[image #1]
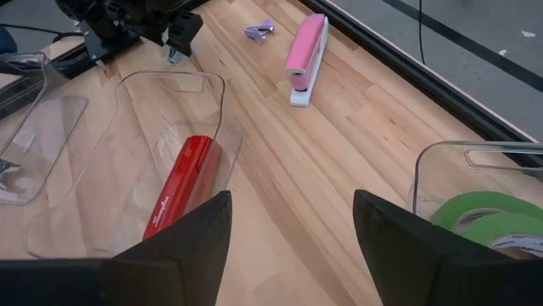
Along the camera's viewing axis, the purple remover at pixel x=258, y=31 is 51.3 centimetres out.
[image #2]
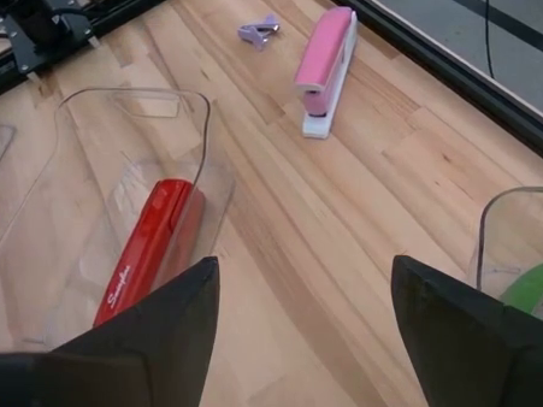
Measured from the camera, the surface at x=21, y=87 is 60.0 centimetres away.
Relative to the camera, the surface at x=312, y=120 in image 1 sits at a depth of 40.9 centimetres.
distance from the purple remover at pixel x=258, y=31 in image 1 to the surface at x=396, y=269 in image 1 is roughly 51.2 centimetres
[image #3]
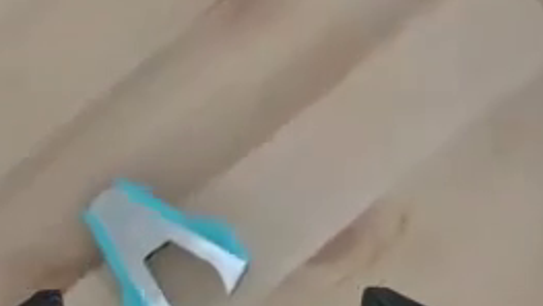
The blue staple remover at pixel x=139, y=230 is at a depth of 22.0 centimetres.
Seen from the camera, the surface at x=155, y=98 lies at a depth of 23.9 centimetres.
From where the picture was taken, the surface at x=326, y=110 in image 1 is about 41.3 centimetres away.
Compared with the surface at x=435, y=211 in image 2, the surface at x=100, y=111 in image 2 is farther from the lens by 17.4 centimetres.
